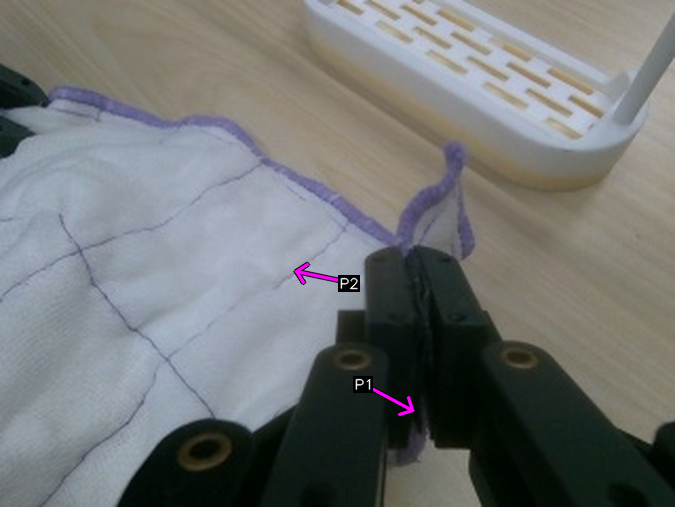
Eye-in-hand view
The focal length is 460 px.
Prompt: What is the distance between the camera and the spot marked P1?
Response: 8.0 centimetres

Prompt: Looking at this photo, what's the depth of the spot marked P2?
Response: 16.6 centimetres

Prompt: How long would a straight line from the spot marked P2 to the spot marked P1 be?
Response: 9.2 centimetres

